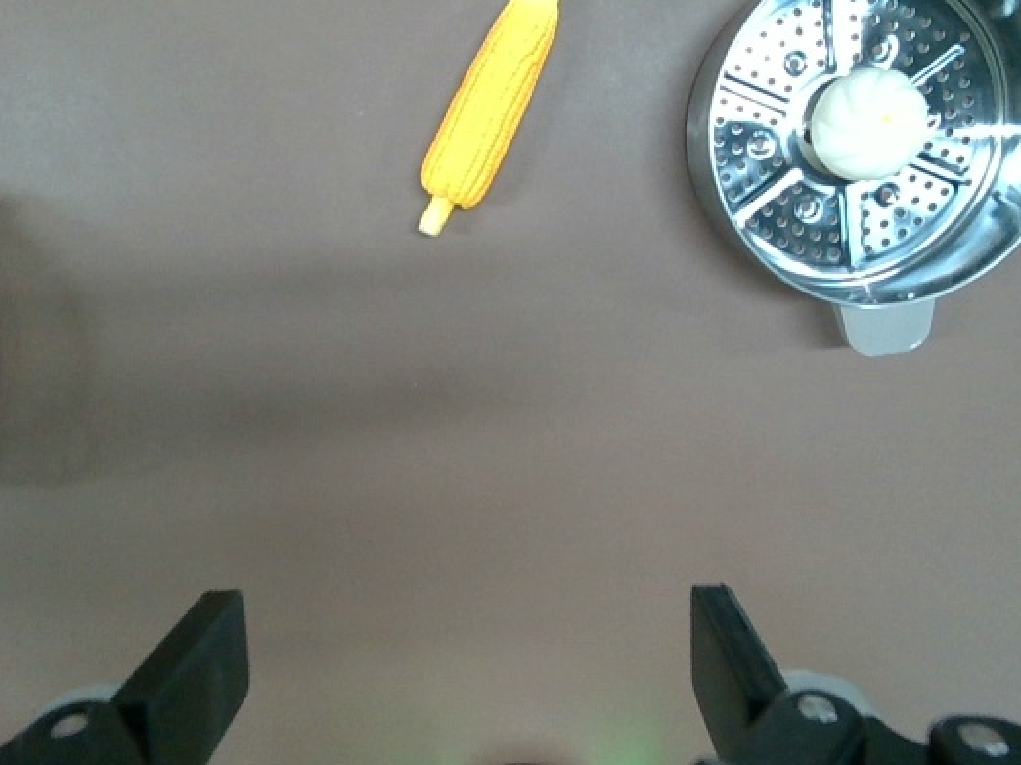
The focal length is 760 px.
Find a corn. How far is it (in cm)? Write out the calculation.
Position in the image: (466, 153)
Edge pixels: (461, 82), (523, 113)
Apparent size = sqrt((523 - 461)**2 + (113 - 82)**2) = 69 px
Real size ~ 4.8 cm
Depth = focal length * real size / apparent size = 760 * 4.8 / 69 = 52.9 cm
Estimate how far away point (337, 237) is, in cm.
58.6
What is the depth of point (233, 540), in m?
0.64
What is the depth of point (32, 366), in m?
0.61
